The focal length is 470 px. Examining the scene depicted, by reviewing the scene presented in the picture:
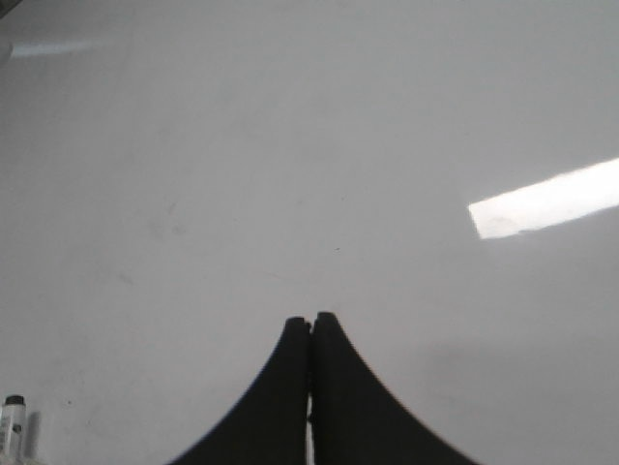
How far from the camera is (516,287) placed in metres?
0.229

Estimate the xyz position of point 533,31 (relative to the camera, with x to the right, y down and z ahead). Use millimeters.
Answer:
(125, -108, 270)

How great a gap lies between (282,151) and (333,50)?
3.35 inches

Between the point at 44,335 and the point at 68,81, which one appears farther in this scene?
the point at 68,81

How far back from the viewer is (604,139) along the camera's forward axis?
23.1cm

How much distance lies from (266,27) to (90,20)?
322 millimetres

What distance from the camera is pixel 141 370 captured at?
0.343 metres

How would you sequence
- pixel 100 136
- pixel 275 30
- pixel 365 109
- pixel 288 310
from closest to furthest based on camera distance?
1. pixel 288 310
2. pixel 365 109
3. pixel 275 30
4. pixel 100 136

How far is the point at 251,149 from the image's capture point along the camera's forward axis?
14.30 inches

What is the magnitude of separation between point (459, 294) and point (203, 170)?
0.232 m

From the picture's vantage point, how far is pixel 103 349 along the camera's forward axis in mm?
373

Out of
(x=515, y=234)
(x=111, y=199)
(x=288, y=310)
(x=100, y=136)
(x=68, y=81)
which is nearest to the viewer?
(x=515, y=234)

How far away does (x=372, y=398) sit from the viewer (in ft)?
0.255

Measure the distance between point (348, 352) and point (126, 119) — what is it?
1.463 ft

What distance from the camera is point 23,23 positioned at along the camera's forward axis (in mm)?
733

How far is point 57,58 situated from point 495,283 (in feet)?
2.018

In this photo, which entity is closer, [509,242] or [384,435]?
[384,435]

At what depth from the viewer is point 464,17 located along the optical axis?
299 millimetres

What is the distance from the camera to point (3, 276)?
19.56 inches

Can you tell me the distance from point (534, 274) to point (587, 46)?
0.126 metres

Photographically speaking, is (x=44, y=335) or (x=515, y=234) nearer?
(x=515, y=234)

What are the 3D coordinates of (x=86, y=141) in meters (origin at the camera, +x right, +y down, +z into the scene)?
(-0.237, -0.084, 0.499)

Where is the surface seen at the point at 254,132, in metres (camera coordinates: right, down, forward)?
(-0.046, -0.070, 0.368)
